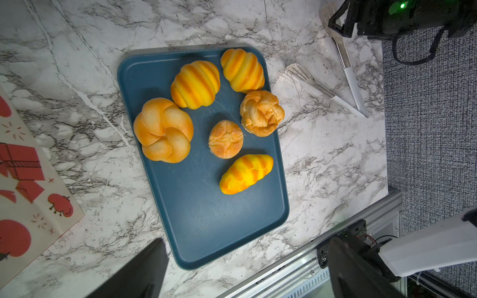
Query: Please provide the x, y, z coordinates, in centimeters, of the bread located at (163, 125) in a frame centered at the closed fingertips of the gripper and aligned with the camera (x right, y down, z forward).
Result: (-12.4, -8.9, 16.1)
